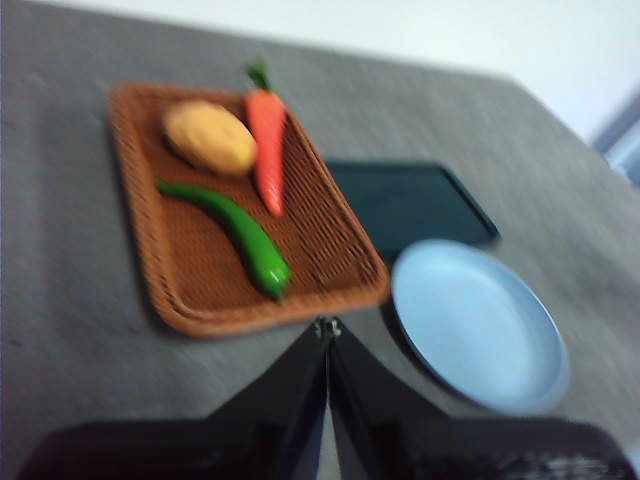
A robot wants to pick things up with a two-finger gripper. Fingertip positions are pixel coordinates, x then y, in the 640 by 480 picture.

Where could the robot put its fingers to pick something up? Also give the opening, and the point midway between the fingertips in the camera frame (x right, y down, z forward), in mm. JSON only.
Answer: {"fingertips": [[486, 385], [491, 423]], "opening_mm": 38, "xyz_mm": [150, 151, 423]}

